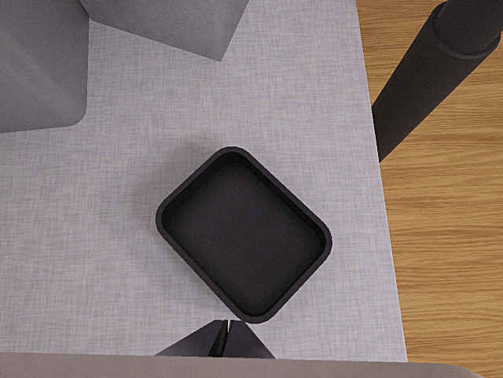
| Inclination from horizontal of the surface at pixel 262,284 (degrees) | 0 |
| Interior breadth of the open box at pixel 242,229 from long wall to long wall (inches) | 4.5 |
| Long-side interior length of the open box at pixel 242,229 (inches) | 5.8 |
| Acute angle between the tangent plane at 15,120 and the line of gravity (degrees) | 0 |
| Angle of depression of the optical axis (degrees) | 75 |
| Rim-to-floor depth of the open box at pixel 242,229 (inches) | 1.4 |
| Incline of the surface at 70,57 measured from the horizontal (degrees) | 90 |
